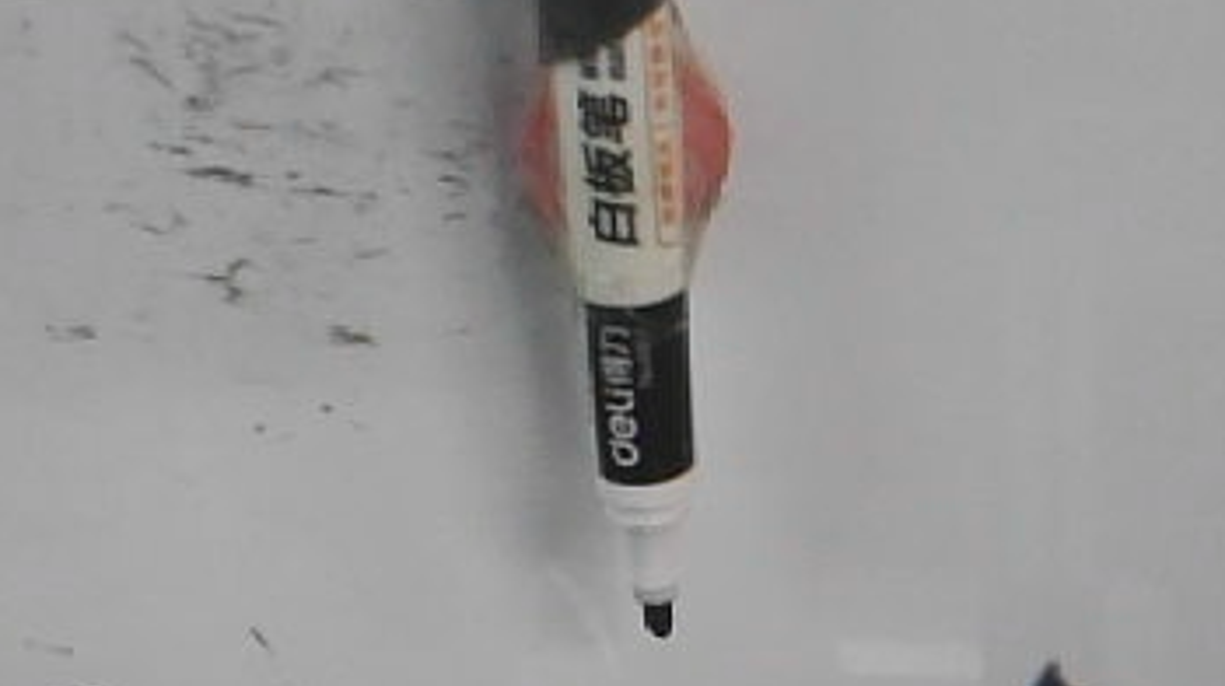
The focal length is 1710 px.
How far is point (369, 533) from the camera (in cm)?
27.2
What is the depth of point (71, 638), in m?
0.28
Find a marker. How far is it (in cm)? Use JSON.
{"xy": [628, 134], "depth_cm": 21.6}
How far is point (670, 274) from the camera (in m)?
0.23
